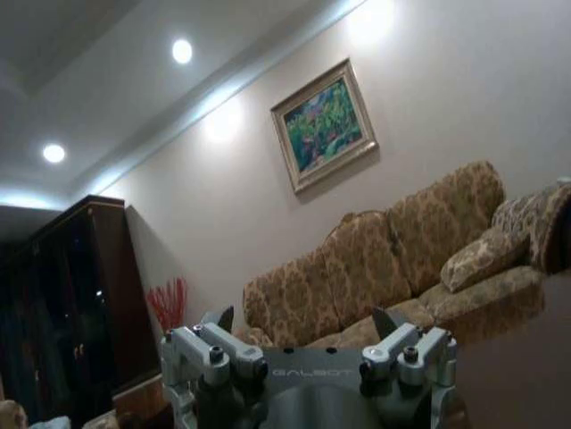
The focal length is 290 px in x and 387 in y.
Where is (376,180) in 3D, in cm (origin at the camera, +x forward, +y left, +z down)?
(251.4, -77.2, -25.8)

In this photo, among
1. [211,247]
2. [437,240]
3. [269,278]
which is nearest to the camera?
[437,240]

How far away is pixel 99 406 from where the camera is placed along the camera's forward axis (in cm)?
264.7

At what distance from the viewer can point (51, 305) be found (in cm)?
286.0

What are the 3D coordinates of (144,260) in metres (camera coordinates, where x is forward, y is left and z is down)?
(3.094, 1.541, 0.320)

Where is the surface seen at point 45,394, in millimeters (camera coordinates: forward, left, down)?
(2824, 2372, 1276)

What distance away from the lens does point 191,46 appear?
251.4cm

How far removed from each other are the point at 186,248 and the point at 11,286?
6.162 feet

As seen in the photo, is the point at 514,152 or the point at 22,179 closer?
the point at 514,152

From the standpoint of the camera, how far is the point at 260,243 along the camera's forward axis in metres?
2.761

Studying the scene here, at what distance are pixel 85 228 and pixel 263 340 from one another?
6.396ft

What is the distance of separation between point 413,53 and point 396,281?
4.908ft

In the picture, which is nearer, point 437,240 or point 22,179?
point 437,240

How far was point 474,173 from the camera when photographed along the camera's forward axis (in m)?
2.029

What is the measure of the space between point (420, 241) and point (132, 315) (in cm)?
266.3

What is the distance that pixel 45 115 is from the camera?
2.434 meters

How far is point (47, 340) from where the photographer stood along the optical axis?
285.1cm

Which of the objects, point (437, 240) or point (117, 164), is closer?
point (437, 240)

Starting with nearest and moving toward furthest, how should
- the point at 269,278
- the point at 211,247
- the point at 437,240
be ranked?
the point at 437,240 < the point at 269,278 < the point at 211,247

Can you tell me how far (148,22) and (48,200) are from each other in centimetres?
211.9

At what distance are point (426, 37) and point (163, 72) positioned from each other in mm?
2329

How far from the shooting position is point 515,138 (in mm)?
2247

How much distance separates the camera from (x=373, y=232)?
2.211m
